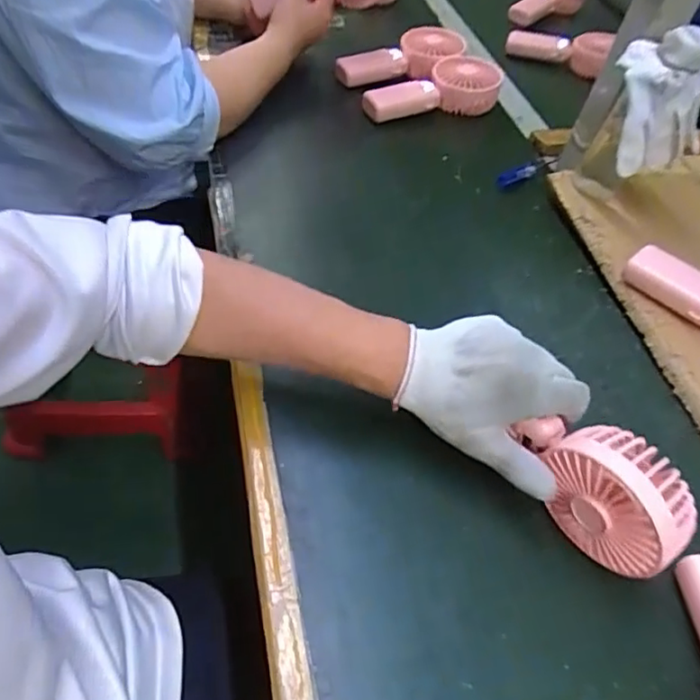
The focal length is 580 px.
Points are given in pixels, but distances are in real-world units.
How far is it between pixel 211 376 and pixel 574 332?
2.072 feet

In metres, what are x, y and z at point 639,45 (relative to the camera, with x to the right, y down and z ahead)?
(0.258, -0.272, 0.525)

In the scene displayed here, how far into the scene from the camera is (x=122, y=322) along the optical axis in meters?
0.368

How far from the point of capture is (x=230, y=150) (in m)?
0.614

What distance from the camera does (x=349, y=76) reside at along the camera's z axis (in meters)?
0.738

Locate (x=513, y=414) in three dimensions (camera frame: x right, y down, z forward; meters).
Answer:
(0.107, 0.042, 0.387)

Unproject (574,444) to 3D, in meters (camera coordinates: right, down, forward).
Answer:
(0.137, 0.058, 0.364)

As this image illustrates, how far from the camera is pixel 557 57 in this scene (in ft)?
2.857

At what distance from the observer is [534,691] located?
0.339 m

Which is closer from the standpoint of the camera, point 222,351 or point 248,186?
point 222,351

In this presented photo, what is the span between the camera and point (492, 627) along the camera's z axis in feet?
1.181

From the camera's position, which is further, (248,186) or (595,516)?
(248,186)

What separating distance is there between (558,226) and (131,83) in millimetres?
448

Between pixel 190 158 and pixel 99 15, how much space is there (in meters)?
0.154

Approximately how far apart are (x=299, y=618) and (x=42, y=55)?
52.8 cm

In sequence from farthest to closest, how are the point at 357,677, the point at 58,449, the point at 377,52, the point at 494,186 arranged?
the point at 58,449, the point at 377,52, the point at 494,186, the point at 357,677

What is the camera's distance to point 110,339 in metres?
0.378

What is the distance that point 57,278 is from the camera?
310 millimetres

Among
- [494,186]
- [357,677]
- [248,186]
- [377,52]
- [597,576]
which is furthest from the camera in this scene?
[377,52]

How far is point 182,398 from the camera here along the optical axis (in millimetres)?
1020

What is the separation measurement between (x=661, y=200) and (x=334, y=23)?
529mm

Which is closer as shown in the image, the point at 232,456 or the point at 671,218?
the point at 671,218

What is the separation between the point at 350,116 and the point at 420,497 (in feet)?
1.696
